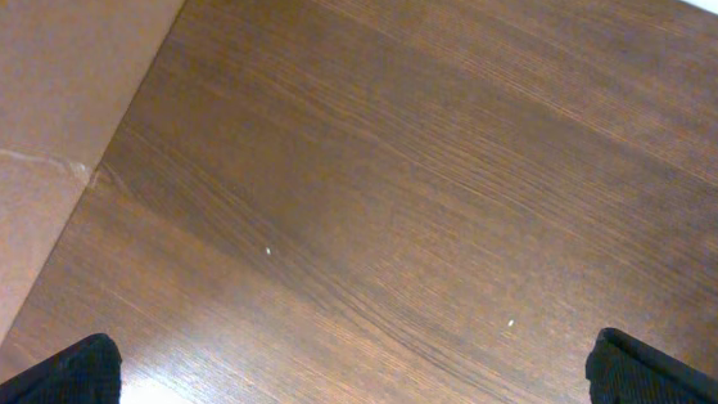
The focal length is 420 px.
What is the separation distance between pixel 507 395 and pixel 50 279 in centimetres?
49.4

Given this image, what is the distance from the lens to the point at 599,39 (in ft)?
1.285

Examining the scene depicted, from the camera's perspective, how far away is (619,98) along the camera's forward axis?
1.255ft

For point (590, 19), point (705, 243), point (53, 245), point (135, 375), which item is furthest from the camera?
point (53, 245)

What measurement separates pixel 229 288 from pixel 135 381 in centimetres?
14.1

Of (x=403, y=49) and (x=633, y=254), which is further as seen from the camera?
(x=403, y=49)

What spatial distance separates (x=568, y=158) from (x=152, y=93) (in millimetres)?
441

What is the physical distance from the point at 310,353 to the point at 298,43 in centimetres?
31.8

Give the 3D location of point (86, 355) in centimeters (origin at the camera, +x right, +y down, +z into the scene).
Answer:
(-5.4, 3.1, 8.5)

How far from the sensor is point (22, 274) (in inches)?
17.91

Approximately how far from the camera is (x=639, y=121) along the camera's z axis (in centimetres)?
37.7

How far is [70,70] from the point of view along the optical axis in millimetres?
393

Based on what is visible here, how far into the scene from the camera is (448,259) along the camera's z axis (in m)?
0.395

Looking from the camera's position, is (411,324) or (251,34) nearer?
(411,324)

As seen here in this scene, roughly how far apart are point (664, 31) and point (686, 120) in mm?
88

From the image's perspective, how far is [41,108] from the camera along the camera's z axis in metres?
0.387

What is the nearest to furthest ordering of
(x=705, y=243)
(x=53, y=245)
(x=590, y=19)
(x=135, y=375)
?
(x=705, y=243) < (x=590, y=19) < (x=135, y=375) < (x=53, y=245)

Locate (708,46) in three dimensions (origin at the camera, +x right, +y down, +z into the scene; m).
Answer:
(0.327, -0.145, 0.373)

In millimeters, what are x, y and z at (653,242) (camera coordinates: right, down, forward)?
(268, 37, 364)

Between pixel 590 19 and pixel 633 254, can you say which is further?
pixel 590 19

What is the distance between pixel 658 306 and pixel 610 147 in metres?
0.151

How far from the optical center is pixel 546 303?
375 mm

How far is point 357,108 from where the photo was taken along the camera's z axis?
42.7cm
